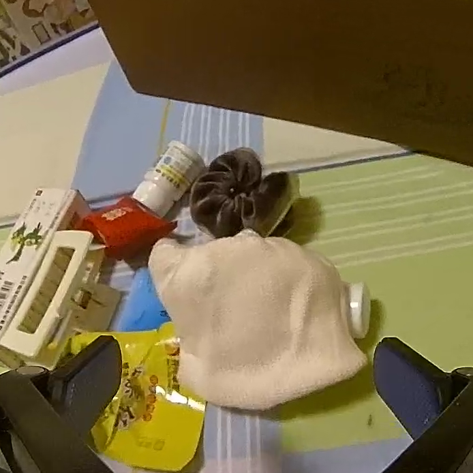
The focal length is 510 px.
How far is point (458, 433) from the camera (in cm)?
7.0
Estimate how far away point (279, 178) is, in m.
0.280
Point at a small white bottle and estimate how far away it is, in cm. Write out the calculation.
Position in the image: (178, 168)
Endpoints: (146, 208), (191, 149)
Apparent span = sqrt((191 - 146)^2 + (208 - 149)^2) = 74 px
True span ≈ 4.7 cm
Distance from the camera = focal length * true span / apparent span = 510 * 4.7 / 74 = 32.4 cm
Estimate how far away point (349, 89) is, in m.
0.294
